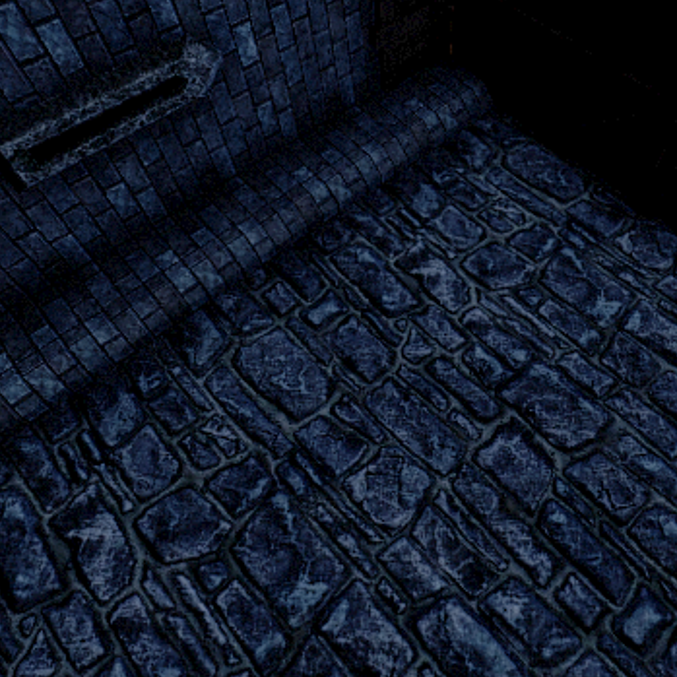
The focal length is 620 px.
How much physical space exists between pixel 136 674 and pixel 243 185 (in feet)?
13.2

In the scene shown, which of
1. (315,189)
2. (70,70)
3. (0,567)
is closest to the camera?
(70,70)

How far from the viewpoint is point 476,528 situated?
187 inches

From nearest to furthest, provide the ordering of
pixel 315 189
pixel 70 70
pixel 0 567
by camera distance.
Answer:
1. pixel 70 70
2. pixel 0 567
3. pixel 315 189

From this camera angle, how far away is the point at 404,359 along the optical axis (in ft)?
18.0

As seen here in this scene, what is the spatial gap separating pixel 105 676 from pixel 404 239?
408 cm

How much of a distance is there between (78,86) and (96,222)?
1.28 meters

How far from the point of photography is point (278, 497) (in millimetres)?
5098

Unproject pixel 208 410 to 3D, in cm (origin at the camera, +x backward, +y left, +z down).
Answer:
(-552, 102, 56)

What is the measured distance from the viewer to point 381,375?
544 centimetres

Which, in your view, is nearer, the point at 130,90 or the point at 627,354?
the point at 130,90

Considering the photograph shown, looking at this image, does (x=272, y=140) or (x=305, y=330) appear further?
(x=272, y=140)

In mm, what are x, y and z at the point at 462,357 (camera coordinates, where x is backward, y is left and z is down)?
(-5410, -1114, 156)

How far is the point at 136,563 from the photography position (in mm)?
5034

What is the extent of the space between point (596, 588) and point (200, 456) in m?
3.18

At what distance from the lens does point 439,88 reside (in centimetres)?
656

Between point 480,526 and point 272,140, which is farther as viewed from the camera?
point 272,140

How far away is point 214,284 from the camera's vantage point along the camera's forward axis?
5.89 metres

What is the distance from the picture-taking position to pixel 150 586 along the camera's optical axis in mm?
4944

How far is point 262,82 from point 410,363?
9.44ft

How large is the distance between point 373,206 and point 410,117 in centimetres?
109

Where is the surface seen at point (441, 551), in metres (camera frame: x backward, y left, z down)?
(-4.73, -0.79, 1.55)

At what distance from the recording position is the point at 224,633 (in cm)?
473
